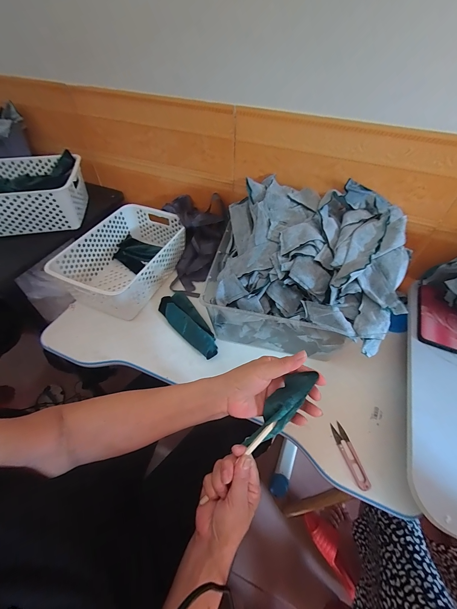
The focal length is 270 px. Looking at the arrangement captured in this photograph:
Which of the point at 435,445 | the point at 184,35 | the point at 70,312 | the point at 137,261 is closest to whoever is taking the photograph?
the point at 435,445

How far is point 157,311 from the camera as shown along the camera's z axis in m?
0.650

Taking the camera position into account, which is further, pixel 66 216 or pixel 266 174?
pixel 66 216

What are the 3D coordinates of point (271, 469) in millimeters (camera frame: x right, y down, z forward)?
(160, 609, 984)

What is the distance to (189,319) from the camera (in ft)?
1.994

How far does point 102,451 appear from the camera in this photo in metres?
0.352

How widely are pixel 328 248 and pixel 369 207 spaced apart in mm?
156

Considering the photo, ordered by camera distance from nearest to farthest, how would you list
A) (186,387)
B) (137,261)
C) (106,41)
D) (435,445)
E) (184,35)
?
(186,387)
(435,445)
(106,41)
(184,35)
(137,261)

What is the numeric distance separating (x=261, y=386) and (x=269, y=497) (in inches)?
33.65

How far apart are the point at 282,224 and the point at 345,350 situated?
0.300m

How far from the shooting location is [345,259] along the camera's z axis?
1.459 ft

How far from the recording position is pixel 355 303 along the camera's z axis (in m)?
0.454

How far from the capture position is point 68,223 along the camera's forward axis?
69.9 cm

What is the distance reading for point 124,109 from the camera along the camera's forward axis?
67.5cm

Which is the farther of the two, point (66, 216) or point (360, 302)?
point (66, 216)

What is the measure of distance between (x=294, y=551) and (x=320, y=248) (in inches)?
39.06

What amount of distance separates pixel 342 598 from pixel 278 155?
4.043 feet

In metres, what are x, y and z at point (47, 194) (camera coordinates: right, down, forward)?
(-0.426, -0.260, 0.628)

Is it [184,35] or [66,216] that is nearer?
[184,35]

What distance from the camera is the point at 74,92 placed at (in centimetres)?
70.3

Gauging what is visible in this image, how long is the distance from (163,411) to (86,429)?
0.099 metres

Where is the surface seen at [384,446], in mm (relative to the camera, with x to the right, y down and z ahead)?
(271, 246, 460)

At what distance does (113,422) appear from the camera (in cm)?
34.6
